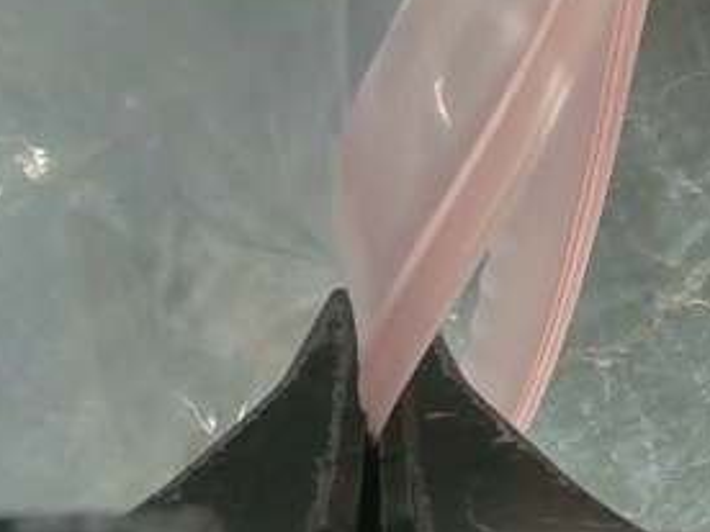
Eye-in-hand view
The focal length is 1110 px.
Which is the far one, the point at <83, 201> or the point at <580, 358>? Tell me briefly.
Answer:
The point at <580, 358>, by depth.
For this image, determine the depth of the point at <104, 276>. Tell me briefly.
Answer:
301 millimeters from the camera.
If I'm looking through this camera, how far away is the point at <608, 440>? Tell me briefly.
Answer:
Depth: 352 millimeters.
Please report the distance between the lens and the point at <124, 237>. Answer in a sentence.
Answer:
Its depth is about 302 millimeters.
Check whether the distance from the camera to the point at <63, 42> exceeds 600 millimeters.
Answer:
no
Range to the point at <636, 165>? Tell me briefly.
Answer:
Approximately 347 millimeters.
